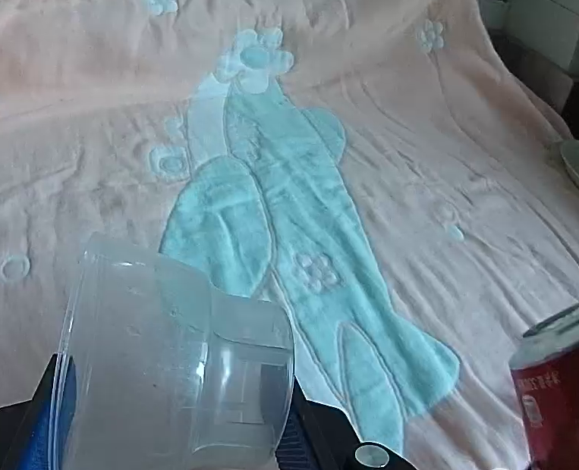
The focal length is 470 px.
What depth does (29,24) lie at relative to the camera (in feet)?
1.27

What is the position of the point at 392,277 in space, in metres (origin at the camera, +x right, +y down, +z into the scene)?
(0.085, 0.033, 0.372)

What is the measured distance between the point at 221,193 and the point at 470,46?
43.9 centimetres

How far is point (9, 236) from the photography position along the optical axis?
30.9 cm

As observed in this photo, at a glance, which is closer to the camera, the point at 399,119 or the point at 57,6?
the point at 57,6

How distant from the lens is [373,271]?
37.2 centimetres

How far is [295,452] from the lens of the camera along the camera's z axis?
0.299 feet

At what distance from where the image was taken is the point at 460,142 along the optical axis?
1.936 feet

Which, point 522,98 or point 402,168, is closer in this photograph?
point 402,168

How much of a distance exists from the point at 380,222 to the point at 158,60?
11.49 inches

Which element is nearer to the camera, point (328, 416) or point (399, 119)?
point (328, 416)

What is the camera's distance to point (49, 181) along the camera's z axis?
1.196ft

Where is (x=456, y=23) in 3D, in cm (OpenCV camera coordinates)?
(25.0, -28.8, 58.3)

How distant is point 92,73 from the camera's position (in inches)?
17.75

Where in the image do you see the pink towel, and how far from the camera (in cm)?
(29, 181), 36.0 cm

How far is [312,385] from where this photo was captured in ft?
0.92

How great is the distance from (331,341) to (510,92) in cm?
50.8

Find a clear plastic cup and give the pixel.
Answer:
(173, 372)

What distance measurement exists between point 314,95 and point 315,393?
0.42 metres
